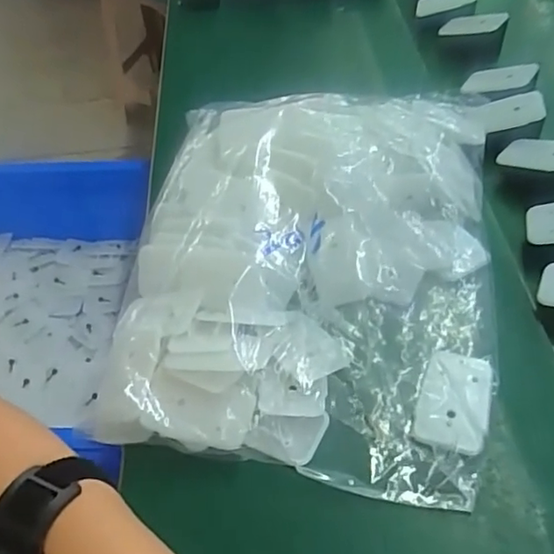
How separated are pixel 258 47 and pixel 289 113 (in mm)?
363

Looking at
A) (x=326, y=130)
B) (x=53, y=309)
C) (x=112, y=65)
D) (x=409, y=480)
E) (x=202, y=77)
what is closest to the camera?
(x=409, y=480)

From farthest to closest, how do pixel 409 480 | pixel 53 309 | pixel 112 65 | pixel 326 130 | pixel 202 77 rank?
pixel 112 65 > pixel 202 77 > pixel 53 309 > pixel 326 130 > pixel 409 480

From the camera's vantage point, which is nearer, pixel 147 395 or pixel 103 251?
pixel 147 395

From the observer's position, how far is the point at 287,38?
76.2cm

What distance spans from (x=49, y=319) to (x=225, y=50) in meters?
0.431

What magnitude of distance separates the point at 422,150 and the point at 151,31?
1411 millimetres

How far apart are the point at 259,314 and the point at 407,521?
0.157 meters

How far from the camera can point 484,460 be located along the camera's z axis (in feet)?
1.142

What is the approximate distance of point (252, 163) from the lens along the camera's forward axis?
0.449 meters

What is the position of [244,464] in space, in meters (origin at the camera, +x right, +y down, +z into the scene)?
(-0.020, 0.115, 0.356)

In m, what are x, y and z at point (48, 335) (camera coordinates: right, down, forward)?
(-0.282, 0.072, 0.716)

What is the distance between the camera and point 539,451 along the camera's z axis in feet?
1.149

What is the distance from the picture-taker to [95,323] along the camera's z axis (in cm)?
74.1

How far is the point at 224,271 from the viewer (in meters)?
0.414

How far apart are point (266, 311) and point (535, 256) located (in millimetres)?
211

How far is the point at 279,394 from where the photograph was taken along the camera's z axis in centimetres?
37.0

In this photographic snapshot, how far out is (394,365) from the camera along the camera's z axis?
1.307ft

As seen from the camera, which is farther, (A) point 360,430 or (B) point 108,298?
(B) point 108,298

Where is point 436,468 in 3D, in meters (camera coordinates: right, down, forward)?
(0.096, 0.115, 0.349)

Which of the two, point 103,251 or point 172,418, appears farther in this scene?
point 103,251

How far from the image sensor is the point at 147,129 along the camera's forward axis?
1.718 meters

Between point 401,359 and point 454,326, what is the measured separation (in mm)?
48
